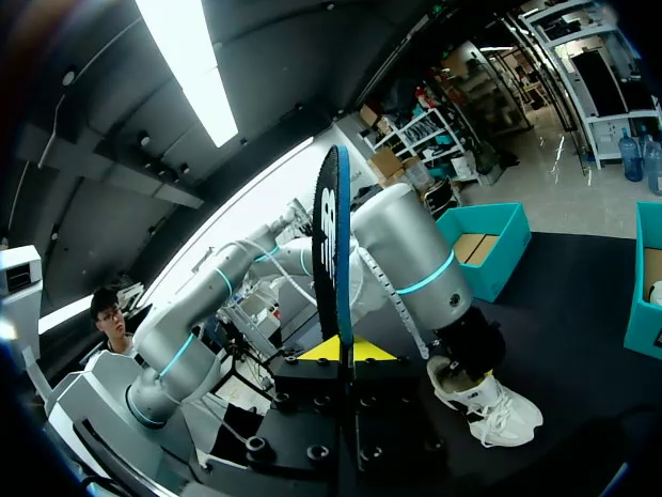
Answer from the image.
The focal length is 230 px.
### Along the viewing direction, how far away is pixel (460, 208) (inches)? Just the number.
30.5

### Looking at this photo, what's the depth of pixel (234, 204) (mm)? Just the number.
4557

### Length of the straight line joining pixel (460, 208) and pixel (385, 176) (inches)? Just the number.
82.5

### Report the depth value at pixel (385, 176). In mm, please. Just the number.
2717

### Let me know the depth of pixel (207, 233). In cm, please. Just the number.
447.3

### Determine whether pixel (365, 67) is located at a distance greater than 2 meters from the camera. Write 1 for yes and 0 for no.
1

